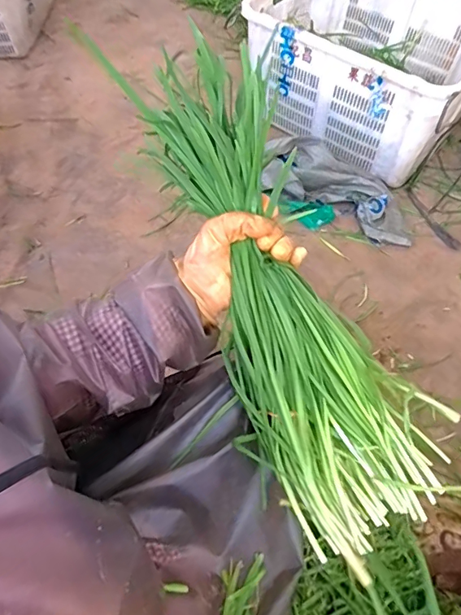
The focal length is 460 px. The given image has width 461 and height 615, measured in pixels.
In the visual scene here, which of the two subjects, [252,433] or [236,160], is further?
[252,433]

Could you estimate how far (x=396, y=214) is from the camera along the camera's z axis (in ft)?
4.323

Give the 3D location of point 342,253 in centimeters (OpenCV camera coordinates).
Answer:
(31.2, -15.3, 128.0)

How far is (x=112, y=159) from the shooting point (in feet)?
4.648

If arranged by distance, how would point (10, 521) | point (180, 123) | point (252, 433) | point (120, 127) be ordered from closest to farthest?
1. point (10, 521)
2. point (180, 123)
3. point (252, 433)
4. point (120, 127)

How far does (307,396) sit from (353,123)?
1113 mm

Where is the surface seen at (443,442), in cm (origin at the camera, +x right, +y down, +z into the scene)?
(44.9, 28.2, 100.6)

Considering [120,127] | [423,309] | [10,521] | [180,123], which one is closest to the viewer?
[10,521]

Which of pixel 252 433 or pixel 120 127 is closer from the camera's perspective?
pixel 252 433

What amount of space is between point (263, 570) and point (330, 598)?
310mm

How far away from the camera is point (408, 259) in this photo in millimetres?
1270

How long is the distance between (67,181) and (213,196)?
1.100 m

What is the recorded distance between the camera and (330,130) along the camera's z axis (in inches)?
53.82

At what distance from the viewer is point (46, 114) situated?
5.236ft

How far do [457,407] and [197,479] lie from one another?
795 millimetres

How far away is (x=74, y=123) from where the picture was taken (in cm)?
146.6

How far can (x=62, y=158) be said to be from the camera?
145.1 cm

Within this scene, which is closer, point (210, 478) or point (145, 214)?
point (210, 478)

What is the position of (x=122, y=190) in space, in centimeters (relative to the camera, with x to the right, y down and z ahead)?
(-32.8, -35.5, 136.1)

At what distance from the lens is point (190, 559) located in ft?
1.583

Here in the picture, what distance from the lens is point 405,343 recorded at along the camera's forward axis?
3.734ft

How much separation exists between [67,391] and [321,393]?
215 millimetres

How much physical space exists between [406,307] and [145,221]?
74.6 centimetres
